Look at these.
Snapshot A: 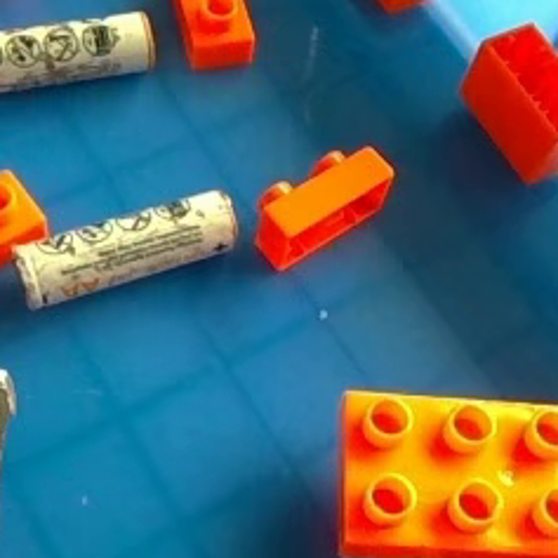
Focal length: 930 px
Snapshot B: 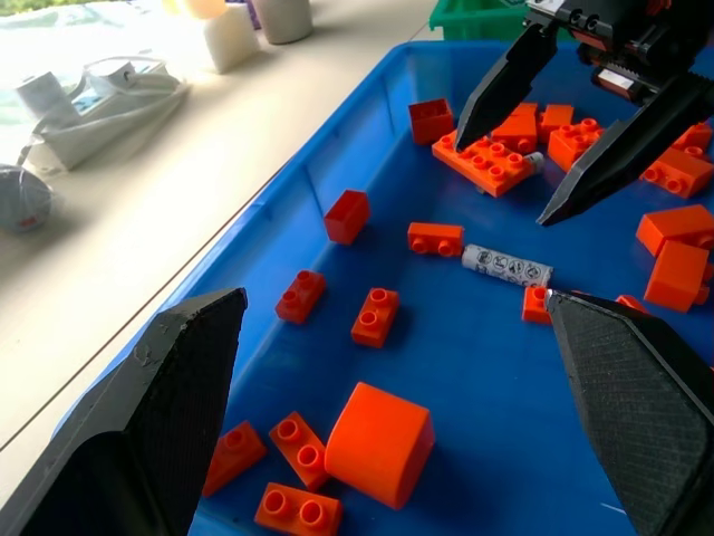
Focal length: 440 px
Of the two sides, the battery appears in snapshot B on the right.
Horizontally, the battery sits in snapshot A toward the left.
